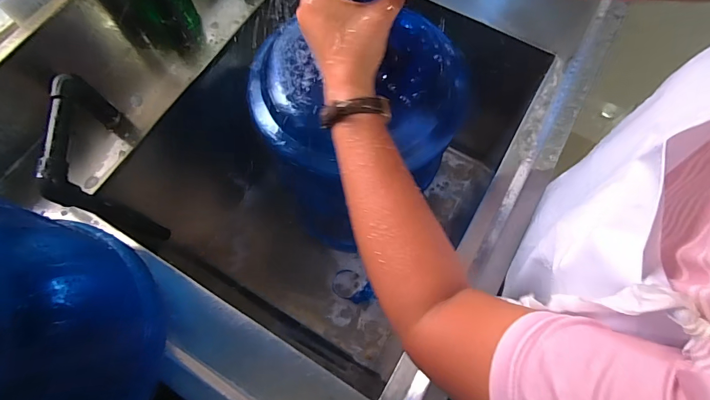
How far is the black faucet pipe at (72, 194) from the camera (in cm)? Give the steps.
Edge pixels: (66, 74), (131, 230)
Physical size: about 22.6 cm
Size in pixels = sqrt((131 - 66)^2 + (230 - 74)^2) = 169 px
Focal length: about 370 px
Distance = focal length * physical size / size in pixels = 370 * 22.6 / 169 = 49.5 cm
